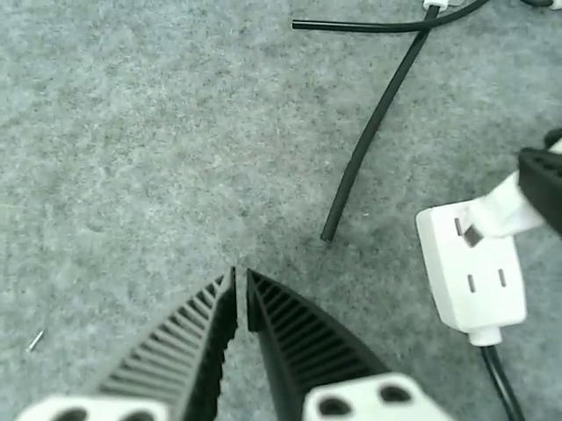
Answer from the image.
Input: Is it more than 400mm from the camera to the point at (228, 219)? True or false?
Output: false
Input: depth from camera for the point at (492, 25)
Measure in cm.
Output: 20.4
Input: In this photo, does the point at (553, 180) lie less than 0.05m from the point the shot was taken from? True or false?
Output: false
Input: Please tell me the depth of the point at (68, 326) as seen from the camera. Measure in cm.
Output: 16.7
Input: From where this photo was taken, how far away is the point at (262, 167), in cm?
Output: 18.5
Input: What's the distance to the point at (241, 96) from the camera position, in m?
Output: 0.196
